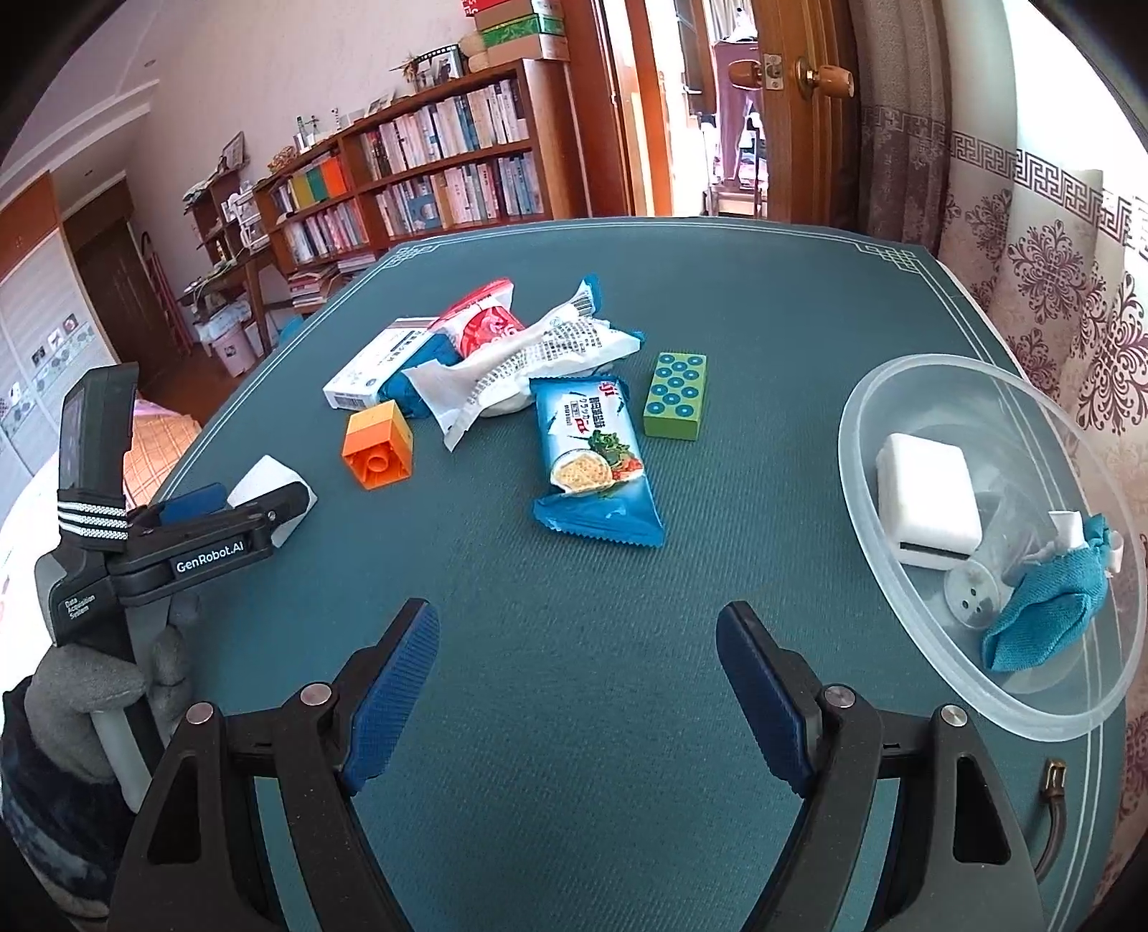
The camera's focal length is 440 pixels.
> To pick up the green dotted block, how wide is it across? A rough figure will do.
3 cm
